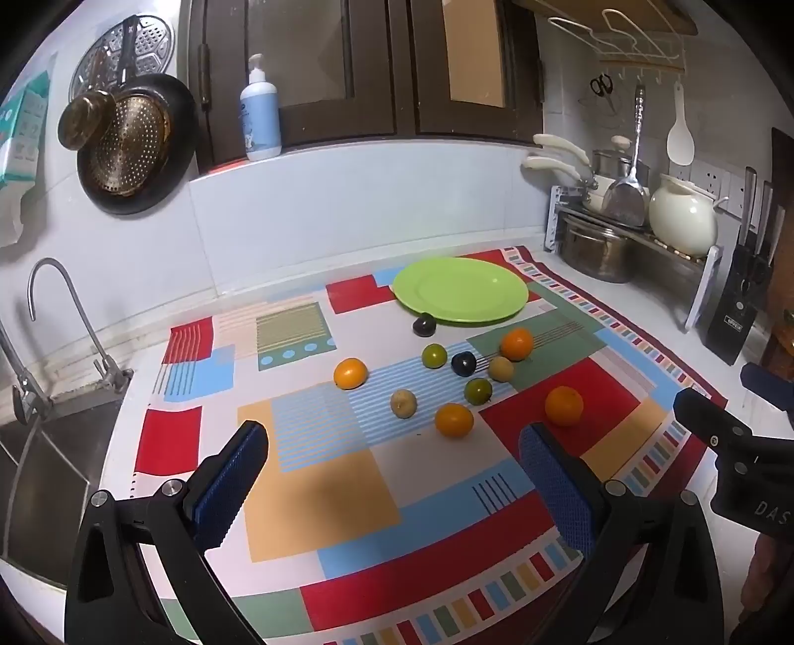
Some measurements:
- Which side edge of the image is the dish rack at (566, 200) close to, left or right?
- right
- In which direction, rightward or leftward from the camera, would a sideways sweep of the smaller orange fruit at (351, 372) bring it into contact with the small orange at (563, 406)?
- rightward
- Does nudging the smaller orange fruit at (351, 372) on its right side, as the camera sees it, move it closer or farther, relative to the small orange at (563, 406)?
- farther
